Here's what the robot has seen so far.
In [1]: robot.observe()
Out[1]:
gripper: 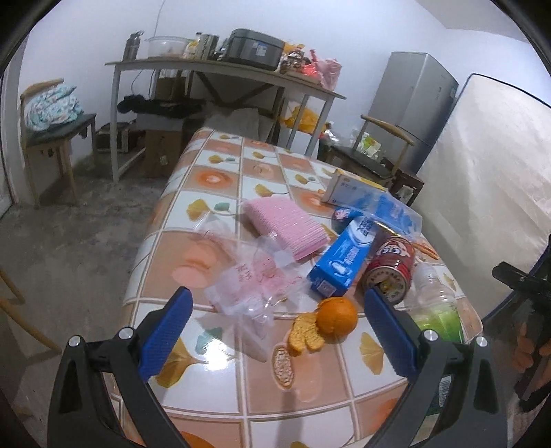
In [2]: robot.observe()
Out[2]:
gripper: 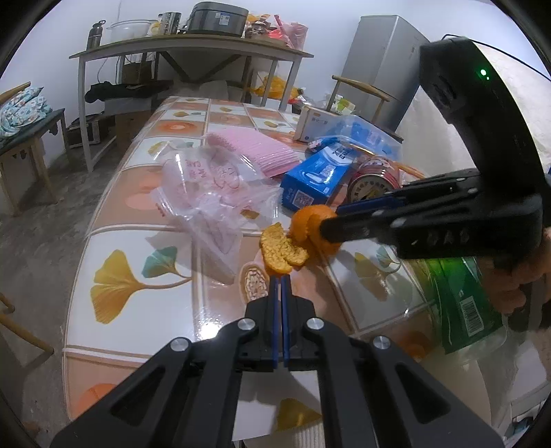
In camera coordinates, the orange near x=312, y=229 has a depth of 16.3 cm.
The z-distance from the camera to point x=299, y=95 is 178.8 cm.
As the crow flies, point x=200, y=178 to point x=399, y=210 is 12.5 cm.
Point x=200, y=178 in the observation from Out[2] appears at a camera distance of 13.3 cm.
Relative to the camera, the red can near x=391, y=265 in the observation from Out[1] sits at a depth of 22.0 cm.
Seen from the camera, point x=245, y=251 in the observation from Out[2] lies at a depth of 15.7 cm.
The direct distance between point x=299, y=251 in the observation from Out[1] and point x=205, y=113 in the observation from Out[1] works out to 128.4 cm.
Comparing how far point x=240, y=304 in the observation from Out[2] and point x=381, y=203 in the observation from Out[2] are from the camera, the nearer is point x=240, y=304 in the observation from Out[2].
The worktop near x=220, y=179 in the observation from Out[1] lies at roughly 36.6 cm from the camera.
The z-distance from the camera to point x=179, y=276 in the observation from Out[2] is 12.1 cm.
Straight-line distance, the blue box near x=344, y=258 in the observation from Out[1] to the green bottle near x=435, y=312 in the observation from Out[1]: 14.1 cm.
